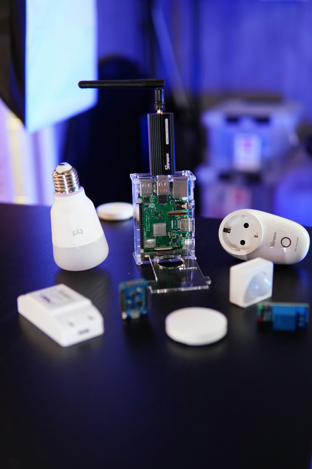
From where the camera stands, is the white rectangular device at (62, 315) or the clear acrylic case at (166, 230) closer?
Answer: the white rectangular device
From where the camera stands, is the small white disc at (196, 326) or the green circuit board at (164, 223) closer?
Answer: the small white disc
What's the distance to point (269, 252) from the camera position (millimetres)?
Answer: 775 millimetres
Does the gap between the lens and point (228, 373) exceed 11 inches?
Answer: yes
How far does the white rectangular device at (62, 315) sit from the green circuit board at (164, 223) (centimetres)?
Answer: 18.1 centimetres
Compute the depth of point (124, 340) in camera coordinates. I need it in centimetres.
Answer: 65.9 centimetres
